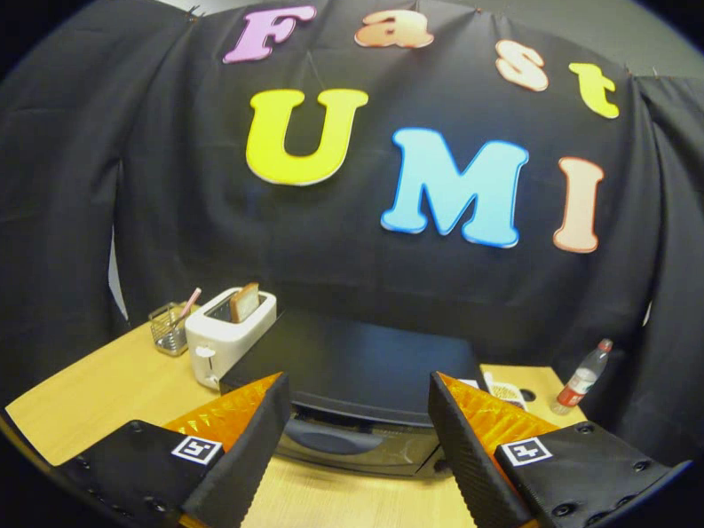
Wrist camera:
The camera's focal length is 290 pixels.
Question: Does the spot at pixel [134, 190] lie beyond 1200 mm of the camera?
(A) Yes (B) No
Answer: (B)

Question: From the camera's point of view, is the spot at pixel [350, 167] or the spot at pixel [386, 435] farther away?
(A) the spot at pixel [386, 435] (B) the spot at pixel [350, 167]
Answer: (B)

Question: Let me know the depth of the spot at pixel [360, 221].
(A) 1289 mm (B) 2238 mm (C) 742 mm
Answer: (C)

